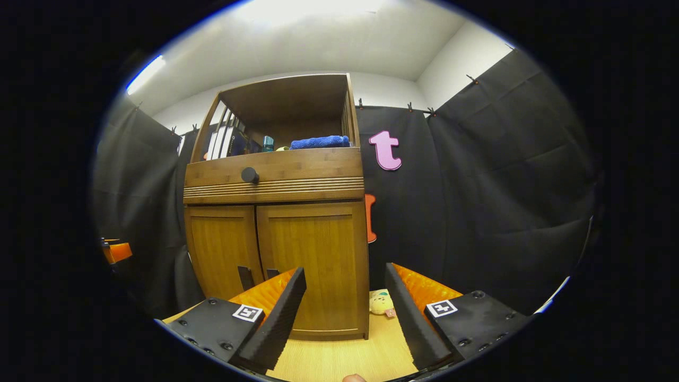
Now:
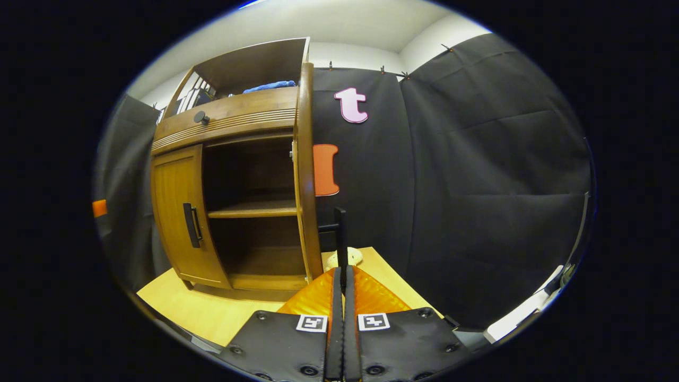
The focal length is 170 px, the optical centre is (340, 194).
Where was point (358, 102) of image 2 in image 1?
[392, 146]
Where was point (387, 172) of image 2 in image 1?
[421, 217]
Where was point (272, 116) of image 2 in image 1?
[336, 185]
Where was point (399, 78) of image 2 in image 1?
[425, 115]
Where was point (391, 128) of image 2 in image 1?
[423, 172]
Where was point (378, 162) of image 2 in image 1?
[413, 207]
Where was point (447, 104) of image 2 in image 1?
[476, 147]
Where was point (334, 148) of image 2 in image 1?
[372, 198]
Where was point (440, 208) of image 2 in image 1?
[470, 249]
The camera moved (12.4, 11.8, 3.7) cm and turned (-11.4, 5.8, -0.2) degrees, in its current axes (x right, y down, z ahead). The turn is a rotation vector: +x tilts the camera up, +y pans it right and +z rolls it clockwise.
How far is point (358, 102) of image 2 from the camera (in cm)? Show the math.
Match in image 1: (392, 146)
Lens distortion: too large to triangulate
Depth ≈ 99.0 cm
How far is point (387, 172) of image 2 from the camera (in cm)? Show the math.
Match in image 1: (421, 217)
Lens distortion: too large to triangulate
Depth ≈ 102.3 cm
